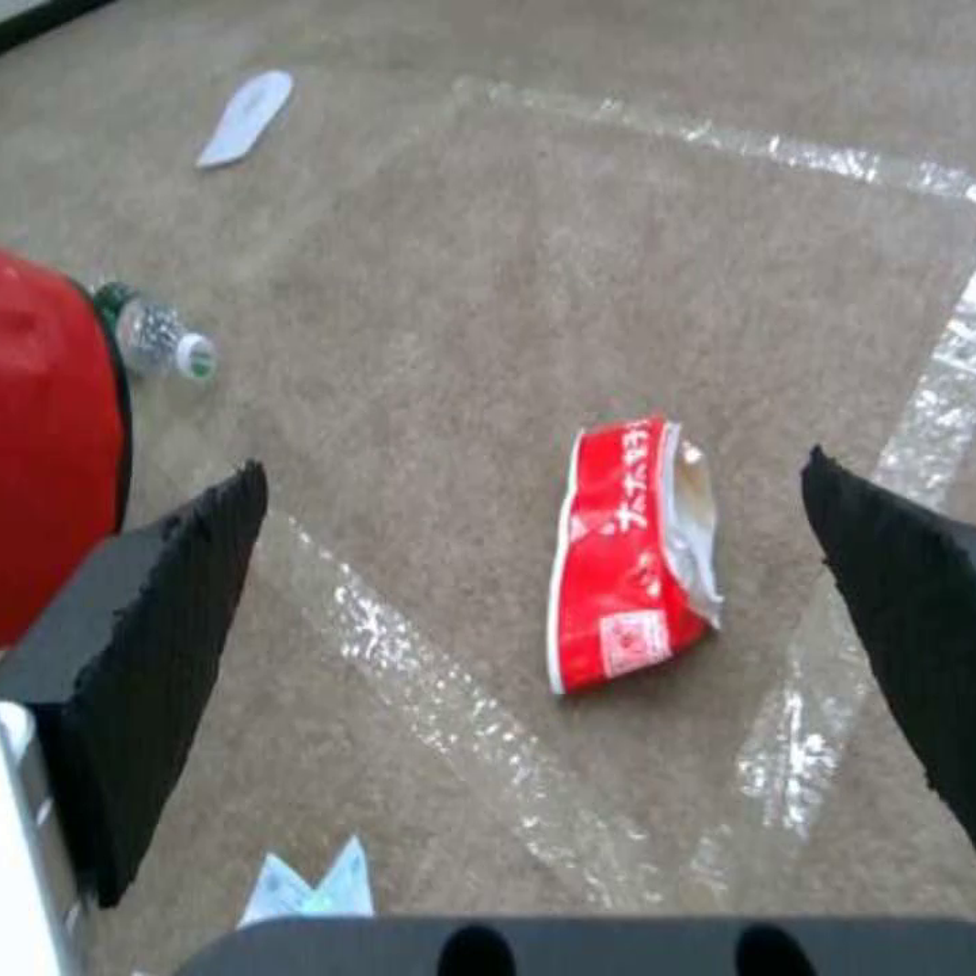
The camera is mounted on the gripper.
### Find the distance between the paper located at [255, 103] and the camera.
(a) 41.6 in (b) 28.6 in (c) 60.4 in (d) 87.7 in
(a) 41.6 in

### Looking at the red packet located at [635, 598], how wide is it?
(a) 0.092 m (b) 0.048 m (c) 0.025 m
(a) 0.092 m

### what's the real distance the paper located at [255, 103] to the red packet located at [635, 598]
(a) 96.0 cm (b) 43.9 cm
(a) 96.0 cm

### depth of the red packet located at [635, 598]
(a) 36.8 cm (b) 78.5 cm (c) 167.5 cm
(a) 36.8 cm

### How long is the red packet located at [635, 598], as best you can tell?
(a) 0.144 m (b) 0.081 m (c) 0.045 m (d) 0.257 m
(a) 0.144 m

